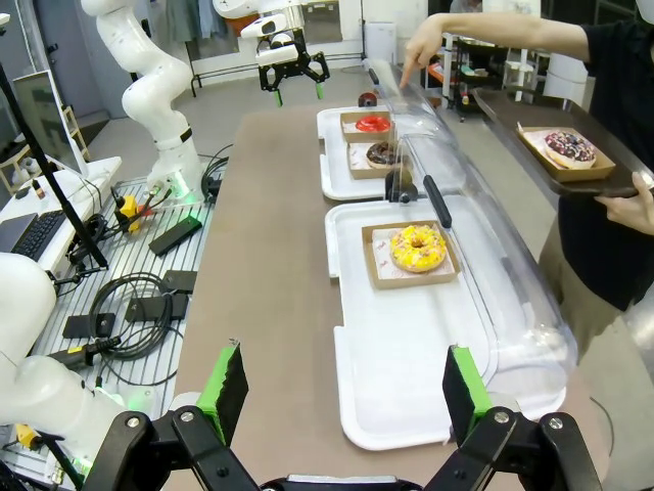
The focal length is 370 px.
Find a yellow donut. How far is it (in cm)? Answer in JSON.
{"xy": [419, 251], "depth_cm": 59.9}
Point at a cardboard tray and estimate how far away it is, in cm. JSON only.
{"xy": [436, 276], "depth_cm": 57.5}
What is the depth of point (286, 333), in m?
0.55
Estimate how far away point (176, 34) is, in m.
3.19
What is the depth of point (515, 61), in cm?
273.2
